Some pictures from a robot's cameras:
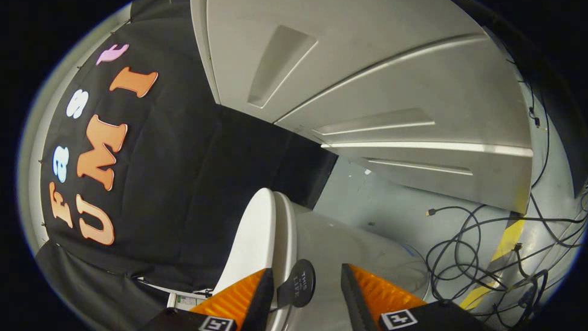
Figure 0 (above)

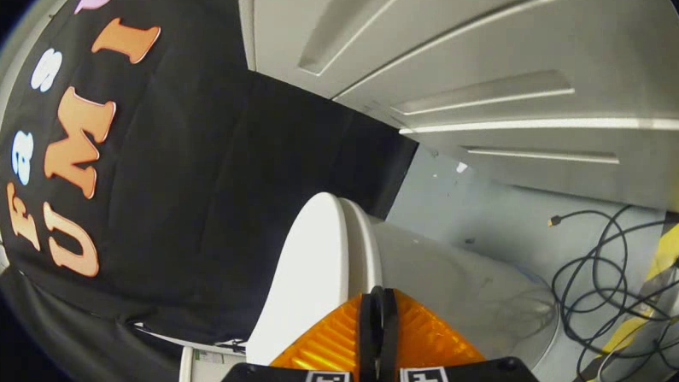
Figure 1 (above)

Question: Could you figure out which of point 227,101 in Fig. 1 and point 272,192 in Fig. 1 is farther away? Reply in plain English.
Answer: Of point 227,101 in Fig. 1 and point 272,192 in Fig. 1, the one with the larger depth is point 272,192 in Fig. 1.

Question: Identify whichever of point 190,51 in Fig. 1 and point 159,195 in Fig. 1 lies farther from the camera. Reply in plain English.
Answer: Between point 190,51 in Fig. 1 and point 159,195 in Fig. 1, the object deeper in the scene is point 159,195 in Fig. 1.

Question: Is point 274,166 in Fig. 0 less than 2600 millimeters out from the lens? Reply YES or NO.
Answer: YES

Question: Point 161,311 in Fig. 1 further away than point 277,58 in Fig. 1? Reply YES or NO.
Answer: YES

